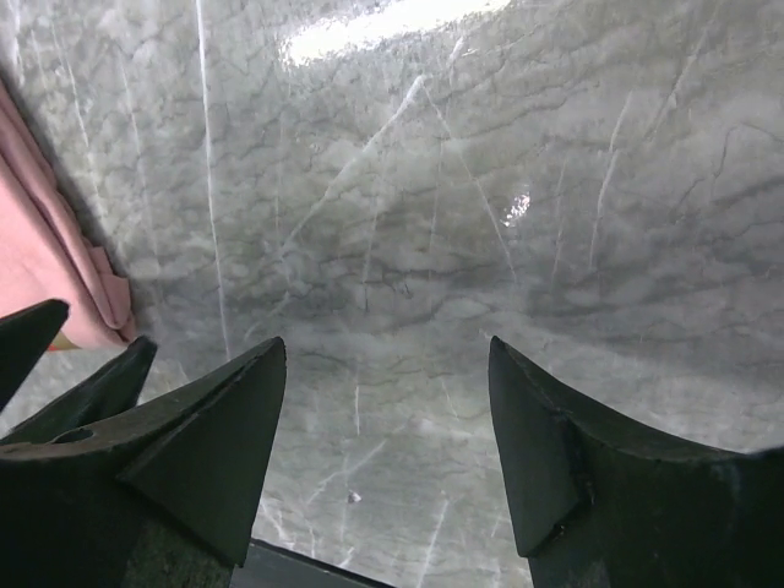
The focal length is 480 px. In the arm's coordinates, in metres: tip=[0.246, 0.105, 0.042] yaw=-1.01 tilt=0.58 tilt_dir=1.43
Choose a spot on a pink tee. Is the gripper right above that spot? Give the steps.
Pink tee: at (43, 245)
Going straight down, the gripper lands at: (428, 303)
Gap right in the image ≈ -0.195 m
Gap up in the image ≈ -0.005 m (measured in the arm's xy plane; from this camera angle, the point appears above the landing spot)
Image right, in the arm's axes = (cos(yaw), sin(yaw)) = (cos(-1.01), sin(-1.01)) = (0.532, -0.847)
Image up, in the arm's axes = (-sin(yaw), cos(yaw)) = (0.847, 0.532)
Move = gap right × image right + gap up × image up = -0.195 × (0.532, -0.847) + (-0.005) × (0.847, 0.532) = (-0.108, 0.163) m
Goal = tip + move = (0.246, 0.105) + (-0.108, 0.163) = (0.138, 0.268) m
Length of the move = √((-0.108)² + 0.163²) = 0.196 m
Lined up (within 0.02 m)? 0.196 ≥ 0.02, so no
